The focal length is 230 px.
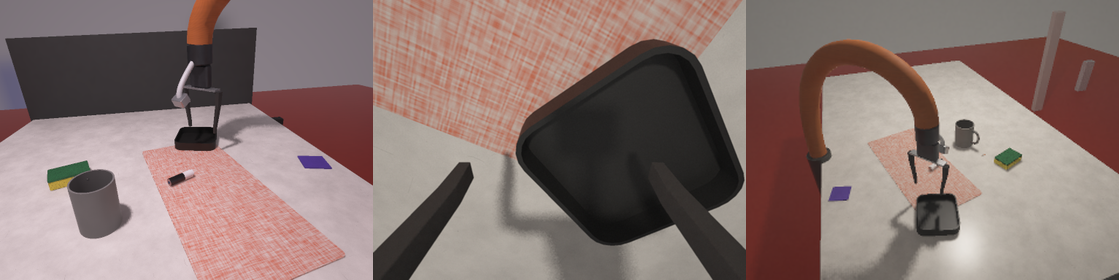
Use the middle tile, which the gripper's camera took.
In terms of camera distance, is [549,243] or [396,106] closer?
[396,106]

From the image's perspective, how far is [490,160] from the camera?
0.190 metres

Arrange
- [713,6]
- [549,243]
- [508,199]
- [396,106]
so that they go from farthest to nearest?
[549,243] > [508,199] > [396,106] > [713,6]

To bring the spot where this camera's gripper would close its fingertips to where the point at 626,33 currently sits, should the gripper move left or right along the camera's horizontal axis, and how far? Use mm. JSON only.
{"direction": "right", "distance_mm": 40}

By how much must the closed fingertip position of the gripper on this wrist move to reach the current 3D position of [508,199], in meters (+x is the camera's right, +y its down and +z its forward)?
(-0.047, 0.040, 0.099)

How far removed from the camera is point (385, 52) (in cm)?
14.5

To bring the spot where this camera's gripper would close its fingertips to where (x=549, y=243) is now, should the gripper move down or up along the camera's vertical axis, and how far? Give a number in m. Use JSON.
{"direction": "down", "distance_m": 0.095}

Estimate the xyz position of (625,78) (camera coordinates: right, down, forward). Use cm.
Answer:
(4.3, -4.0, 14.8)

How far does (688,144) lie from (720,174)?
41 millimetres

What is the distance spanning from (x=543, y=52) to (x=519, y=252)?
211 millimetres

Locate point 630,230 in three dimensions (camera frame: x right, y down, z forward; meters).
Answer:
(0.063, 0.081, 0.204)

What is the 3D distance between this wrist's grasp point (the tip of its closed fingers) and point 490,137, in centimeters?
8.4

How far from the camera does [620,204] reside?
0.206 metres

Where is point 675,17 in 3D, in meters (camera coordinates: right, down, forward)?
(0.067, -0.071, 0.133)

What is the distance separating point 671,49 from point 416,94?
0.534ft

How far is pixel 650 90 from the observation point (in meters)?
0.152

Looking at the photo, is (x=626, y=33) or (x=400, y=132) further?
(x=400, y=132)

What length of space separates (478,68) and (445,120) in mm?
48

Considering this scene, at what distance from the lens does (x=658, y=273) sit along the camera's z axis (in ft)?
0.885

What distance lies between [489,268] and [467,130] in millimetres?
185

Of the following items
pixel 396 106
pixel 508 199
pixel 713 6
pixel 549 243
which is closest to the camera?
pixel 713 6

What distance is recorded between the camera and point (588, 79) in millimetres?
142

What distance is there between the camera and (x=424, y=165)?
19.3cm

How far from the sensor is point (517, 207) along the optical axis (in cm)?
21.7

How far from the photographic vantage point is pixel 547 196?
0.688ft

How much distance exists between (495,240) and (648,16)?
0.240 metres
